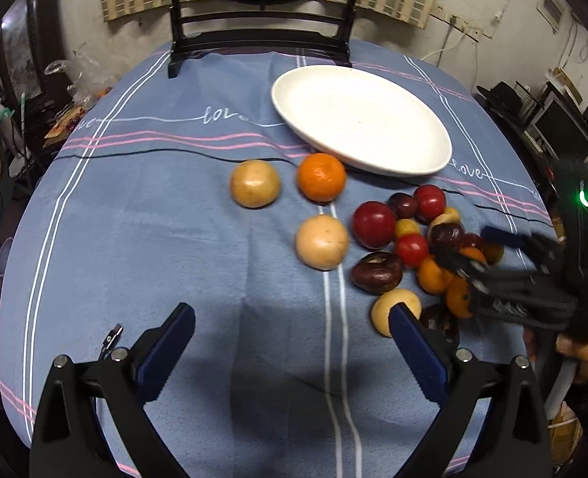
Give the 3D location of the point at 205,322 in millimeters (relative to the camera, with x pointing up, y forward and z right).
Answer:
(-62, 162, -65)

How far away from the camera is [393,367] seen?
0.534ft

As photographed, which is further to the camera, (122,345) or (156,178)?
(156,178)

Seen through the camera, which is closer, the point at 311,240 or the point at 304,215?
the point at 311,240

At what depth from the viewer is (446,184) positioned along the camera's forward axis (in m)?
0.259

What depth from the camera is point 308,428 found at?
130 millimetres

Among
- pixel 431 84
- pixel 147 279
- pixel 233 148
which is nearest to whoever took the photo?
pixel 147 279

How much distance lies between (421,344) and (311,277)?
0.400 ft

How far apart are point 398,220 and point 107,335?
28.3cm

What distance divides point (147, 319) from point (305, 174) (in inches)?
7.11

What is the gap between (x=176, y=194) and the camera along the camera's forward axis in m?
0.209

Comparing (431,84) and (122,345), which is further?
(431,84)

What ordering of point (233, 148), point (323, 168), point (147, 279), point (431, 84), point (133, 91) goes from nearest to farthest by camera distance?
point (147, 279) < point (323, 168) < point (233, 148) < point (133, 91) < point (431, 84)

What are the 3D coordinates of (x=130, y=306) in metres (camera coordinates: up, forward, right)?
(-0.056, 0.158, -0.133)

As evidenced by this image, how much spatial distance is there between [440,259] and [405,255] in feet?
0.102

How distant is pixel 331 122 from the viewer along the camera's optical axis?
0.284 metres

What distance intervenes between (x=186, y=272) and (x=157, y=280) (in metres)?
0.027

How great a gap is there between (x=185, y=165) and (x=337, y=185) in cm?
15.5

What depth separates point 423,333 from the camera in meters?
0.079

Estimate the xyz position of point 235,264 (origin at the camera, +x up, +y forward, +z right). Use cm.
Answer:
(-2.1, 18.6, -4.7)

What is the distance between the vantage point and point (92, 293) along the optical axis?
0.155 m

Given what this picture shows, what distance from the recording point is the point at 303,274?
0.192 m

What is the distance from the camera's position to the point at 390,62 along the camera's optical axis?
0.435 metres
